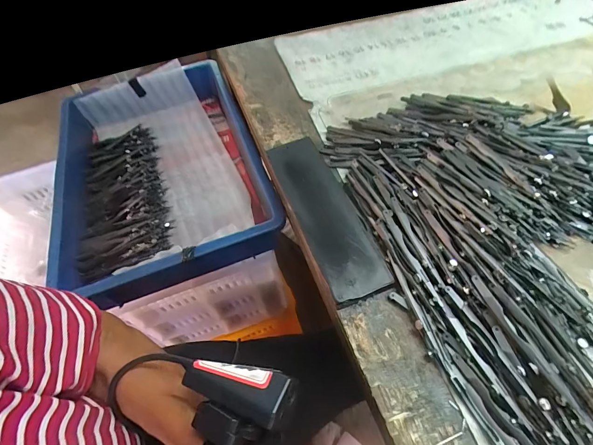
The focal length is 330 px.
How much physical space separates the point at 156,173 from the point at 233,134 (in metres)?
0.141

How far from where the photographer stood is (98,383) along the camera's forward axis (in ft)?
0.872

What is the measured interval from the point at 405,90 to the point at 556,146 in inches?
7.64

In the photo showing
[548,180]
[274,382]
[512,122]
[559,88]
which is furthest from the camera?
[559,88]

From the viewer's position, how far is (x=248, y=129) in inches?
19.16

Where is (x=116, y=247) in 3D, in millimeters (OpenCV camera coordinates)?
(-235, 33, 433)

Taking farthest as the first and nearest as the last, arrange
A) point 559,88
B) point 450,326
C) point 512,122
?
point 559,88 → point 512,122 → point 450,326

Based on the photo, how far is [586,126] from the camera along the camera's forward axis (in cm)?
38.6

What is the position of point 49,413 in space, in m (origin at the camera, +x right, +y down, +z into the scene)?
(-0.158, 0.122, 0.212)

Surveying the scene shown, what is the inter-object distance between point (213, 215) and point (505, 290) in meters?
0.380

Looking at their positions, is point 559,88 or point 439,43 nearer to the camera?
point 559,88

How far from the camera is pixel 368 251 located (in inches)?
12.83

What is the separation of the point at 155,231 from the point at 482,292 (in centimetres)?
38.6

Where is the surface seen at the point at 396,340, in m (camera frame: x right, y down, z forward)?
(0.085, 0.101, 0.283)

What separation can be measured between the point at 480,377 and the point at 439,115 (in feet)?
0.930

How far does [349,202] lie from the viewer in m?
0.361

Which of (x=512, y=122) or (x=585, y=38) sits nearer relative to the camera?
(x=512, y=122)

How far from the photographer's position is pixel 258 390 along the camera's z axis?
0.199m

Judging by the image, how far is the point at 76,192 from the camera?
49.7cm

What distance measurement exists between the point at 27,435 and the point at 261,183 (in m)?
0.338

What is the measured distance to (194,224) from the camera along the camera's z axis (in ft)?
1.608

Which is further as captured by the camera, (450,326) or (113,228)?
(113,228)

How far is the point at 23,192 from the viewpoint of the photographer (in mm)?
615
